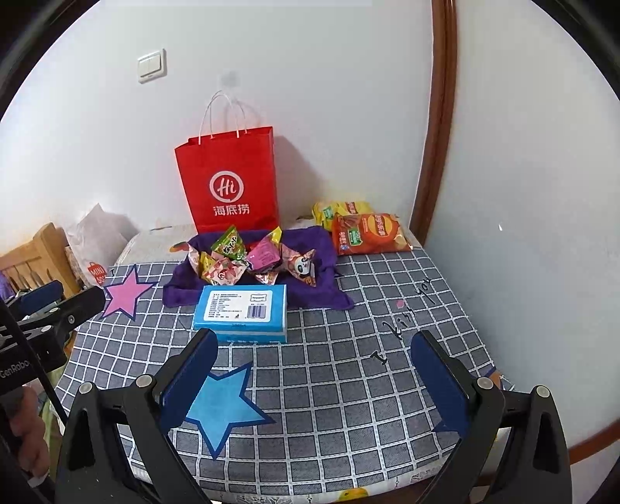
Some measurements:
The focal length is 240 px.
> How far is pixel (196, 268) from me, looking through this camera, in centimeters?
47.6 cm
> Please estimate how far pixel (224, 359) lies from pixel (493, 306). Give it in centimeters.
61.8 cm
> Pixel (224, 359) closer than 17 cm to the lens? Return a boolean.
false
